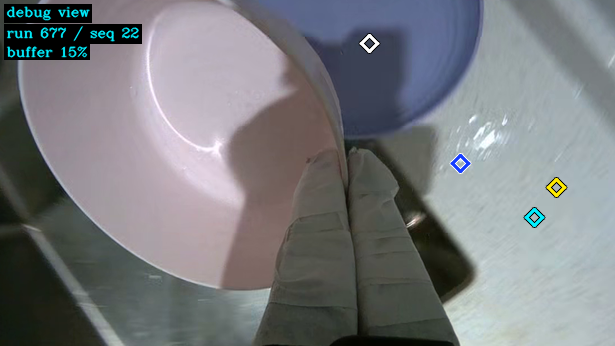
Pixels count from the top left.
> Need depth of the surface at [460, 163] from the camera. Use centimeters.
31.9 cm
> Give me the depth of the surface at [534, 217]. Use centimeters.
30.8 cm
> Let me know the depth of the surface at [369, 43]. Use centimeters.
31.2 cm
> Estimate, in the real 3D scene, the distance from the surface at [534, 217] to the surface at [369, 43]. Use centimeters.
20.8 cm
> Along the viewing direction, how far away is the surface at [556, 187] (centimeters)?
30.7 cm
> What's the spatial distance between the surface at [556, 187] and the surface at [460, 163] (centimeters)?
8.3 cm
